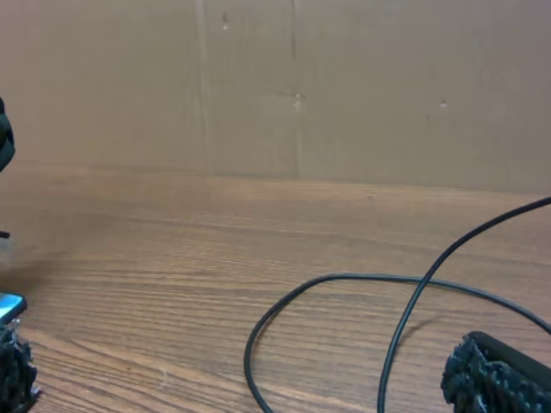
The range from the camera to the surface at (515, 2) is 490 mm.
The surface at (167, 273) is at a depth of 451 mm.
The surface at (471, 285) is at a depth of 411 mm.
